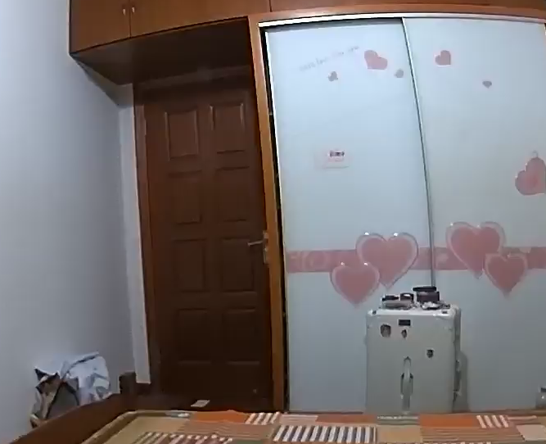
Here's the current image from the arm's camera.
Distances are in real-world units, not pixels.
spatial distance pixel (x=301, y=400) to pixel (x=76, y=309)	1.22 m
range to pixel (x=329, y=396)	2.27 m
measured depth of pixel (x=470, y=197)	2.23 m
pixel (x=521, y=52) depth value	2.22 m
pixel (x=490, y=44) distance from lens	2.25 m
dist pixel (x=521, y=52) to pixel (x=338, y=326)	1.65 m
